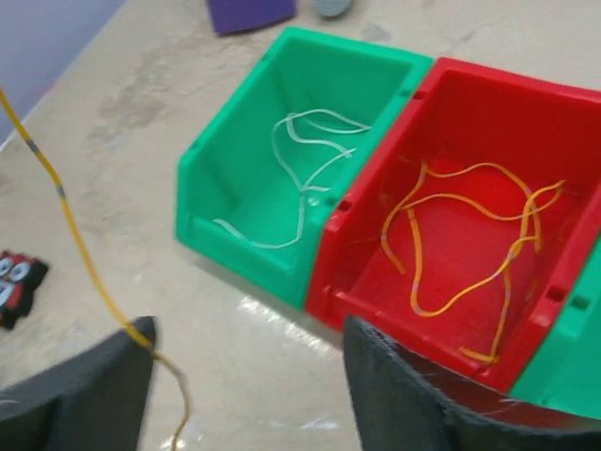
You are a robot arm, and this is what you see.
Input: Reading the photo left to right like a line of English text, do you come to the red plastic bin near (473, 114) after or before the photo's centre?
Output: After
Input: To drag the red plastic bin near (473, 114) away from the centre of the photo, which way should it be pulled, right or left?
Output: Right
